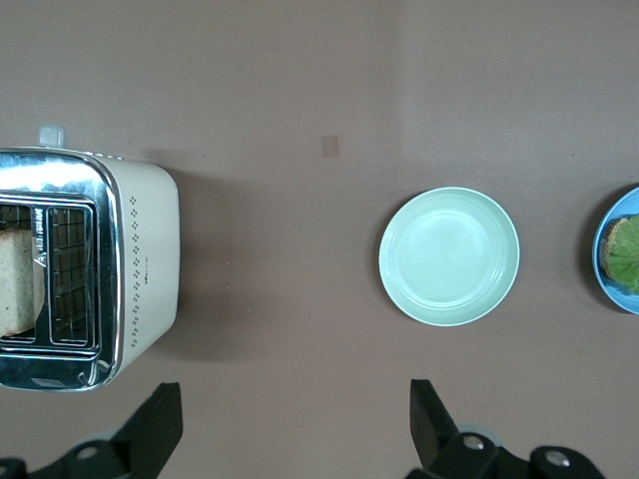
Give the along-axis distance from the fingertip plane to the mint-green plate at [449, 248]. In cm, please.
39.5 centimetres.
Camera view: the mint-green plate at [449, 248] left or right of the gripper?
Right!
Relative to the gripper's current aim, how far over and up or down is the toaster at [90, 220]? In cm, please.
21.4 centimetres left and 6.7 centimetres up to line up with the toaster at [90, 220].
